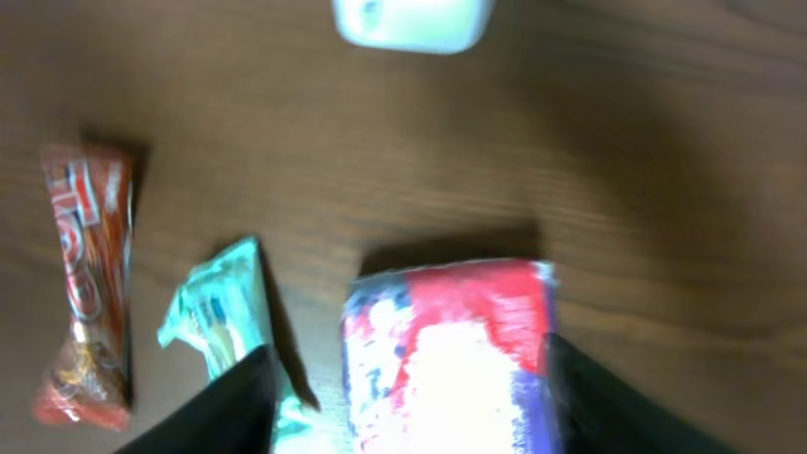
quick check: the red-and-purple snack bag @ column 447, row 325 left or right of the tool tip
right

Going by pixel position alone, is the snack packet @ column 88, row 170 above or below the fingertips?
above

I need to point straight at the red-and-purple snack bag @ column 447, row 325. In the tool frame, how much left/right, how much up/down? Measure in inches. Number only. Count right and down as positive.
(1.0, 2.7)

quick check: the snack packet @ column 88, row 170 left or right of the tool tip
left

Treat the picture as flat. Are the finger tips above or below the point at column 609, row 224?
below

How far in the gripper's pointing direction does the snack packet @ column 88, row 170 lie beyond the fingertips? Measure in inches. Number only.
6.6

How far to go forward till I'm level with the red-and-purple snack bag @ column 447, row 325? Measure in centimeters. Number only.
10.6

